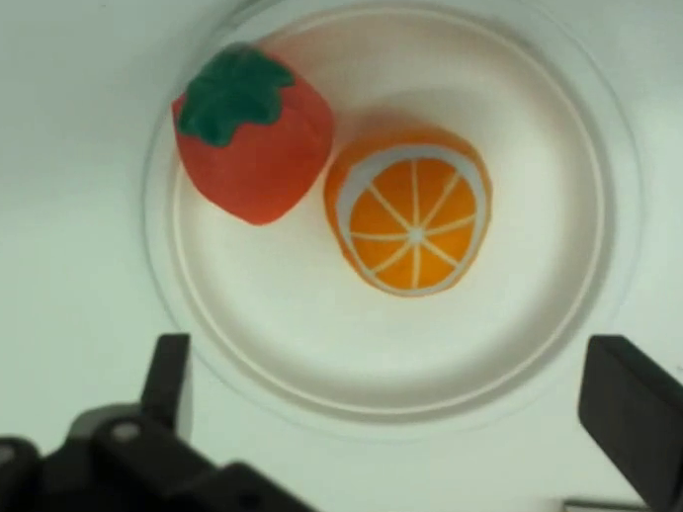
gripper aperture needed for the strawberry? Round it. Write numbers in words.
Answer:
two inches
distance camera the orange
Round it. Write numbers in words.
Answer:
nine inches
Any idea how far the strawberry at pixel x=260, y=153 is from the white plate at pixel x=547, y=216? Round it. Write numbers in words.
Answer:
four inches
